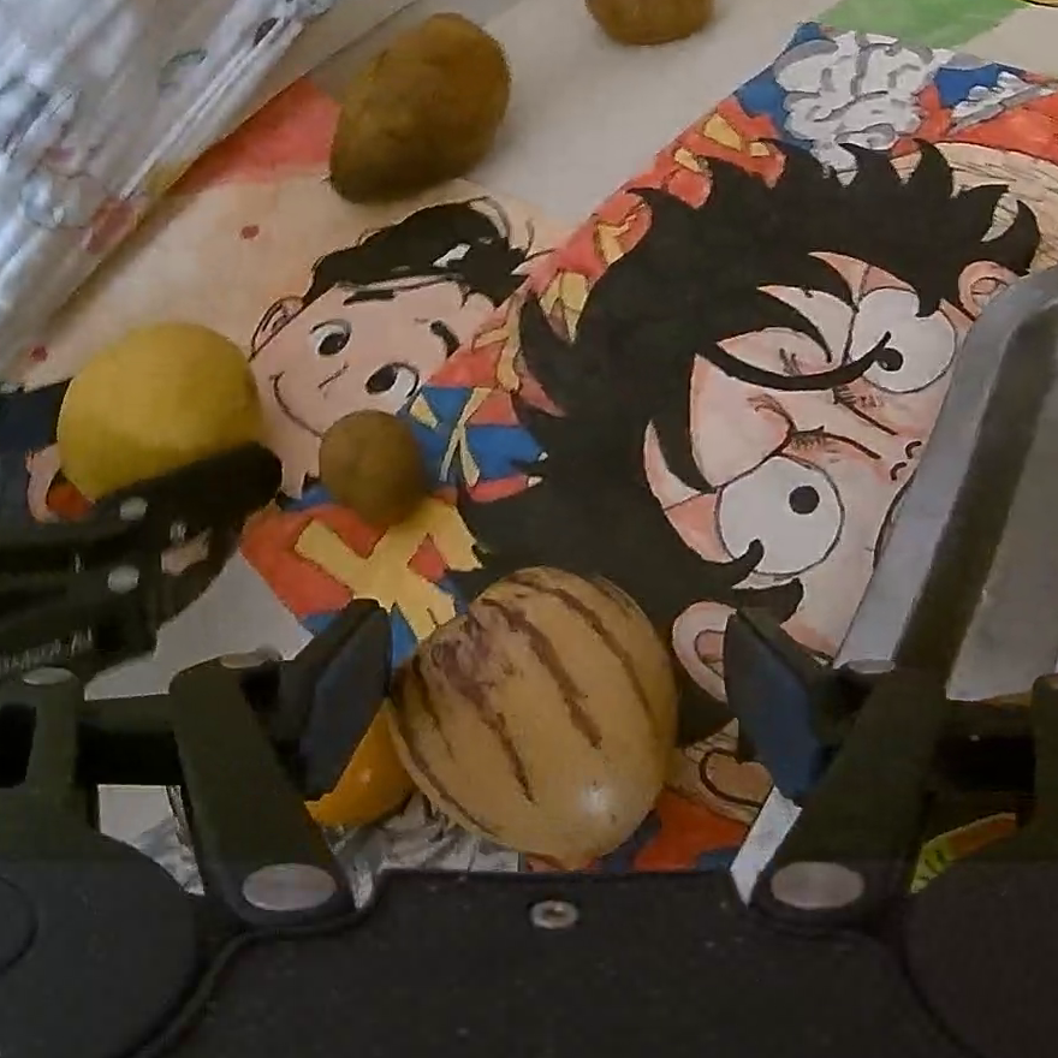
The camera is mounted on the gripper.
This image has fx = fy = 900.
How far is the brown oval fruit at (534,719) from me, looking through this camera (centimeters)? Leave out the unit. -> 13.9
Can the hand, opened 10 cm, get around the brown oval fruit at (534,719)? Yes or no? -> yes
